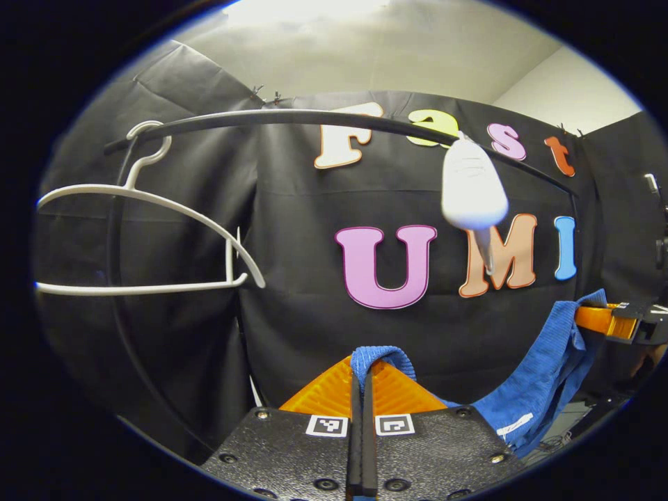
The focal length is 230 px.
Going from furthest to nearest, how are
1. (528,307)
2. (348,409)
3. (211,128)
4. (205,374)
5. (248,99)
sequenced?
(248,99) > (528,307) > (205,374) > (211,128) > (348,409)

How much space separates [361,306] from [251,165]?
0.635 m

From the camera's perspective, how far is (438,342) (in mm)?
584

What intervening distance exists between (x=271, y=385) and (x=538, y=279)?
1.036 m

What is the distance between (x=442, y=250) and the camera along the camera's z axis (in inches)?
23.86

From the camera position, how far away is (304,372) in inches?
24.58

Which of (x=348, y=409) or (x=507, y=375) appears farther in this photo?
(x=507, y=375)

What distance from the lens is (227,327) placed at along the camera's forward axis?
60.1 centimetres

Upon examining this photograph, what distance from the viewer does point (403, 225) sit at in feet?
2.084

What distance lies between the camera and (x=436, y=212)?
616 mm

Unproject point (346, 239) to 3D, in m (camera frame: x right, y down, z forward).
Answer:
(0.038, -0.036, 0.660)

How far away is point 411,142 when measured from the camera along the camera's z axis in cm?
64.5

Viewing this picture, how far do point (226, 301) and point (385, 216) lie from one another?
0.567 metres

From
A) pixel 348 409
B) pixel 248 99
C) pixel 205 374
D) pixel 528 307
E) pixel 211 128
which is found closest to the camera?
pixel 348 409

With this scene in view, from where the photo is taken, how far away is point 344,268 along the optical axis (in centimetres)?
65.4

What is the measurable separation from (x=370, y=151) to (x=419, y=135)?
0.538 metres

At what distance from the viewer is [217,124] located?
14.9cm

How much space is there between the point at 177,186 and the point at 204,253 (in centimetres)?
21.2

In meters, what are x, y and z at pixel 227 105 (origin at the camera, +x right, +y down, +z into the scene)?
(-0.396, -0.572, 0.553)

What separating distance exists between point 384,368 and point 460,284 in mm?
590

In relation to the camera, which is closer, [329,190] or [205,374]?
[205,374]

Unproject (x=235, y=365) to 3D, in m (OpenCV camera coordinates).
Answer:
(-0.333, 0.417, 0.581)
